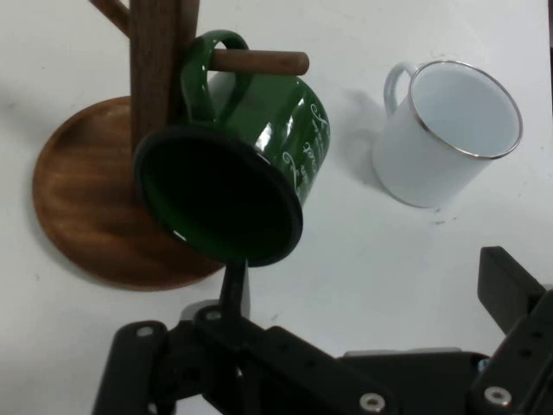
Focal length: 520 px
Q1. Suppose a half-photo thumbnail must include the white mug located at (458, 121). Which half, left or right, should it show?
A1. right

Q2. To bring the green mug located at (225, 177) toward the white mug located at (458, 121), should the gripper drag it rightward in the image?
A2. yes

